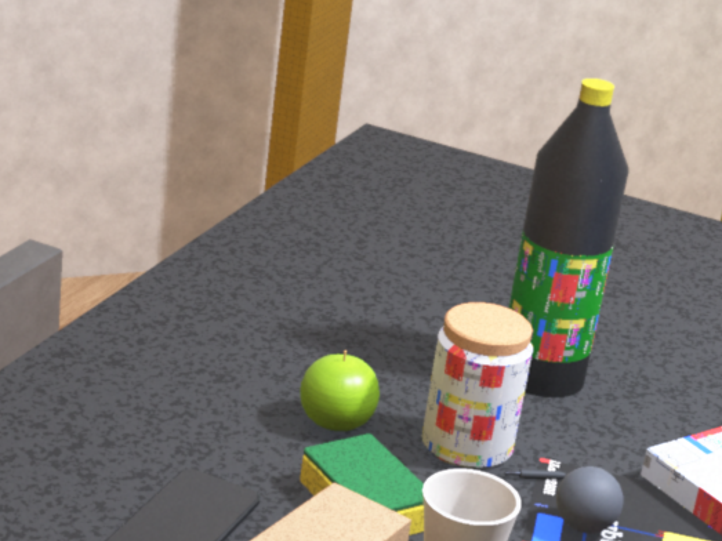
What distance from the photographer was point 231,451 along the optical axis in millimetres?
1473

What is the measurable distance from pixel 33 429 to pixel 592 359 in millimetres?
589

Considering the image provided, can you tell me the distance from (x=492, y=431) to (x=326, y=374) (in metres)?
0.157

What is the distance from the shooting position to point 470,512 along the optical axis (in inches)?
53.45

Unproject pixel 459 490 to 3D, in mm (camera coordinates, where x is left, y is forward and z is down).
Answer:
(-80, 1352, 179)

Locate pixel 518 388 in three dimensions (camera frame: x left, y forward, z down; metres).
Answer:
(-0.139, 1.472, 0.105)

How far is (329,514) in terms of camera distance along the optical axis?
124.8 cm

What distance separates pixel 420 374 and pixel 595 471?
0.282m

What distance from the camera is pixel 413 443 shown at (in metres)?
1.524

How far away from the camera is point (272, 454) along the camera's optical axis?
1477 millimetres

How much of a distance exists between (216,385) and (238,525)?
233mm

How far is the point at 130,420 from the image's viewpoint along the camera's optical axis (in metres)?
1.500

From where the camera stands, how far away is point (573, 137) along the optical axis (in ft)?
5.053

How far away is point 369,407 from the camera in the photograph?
1503 millimetres
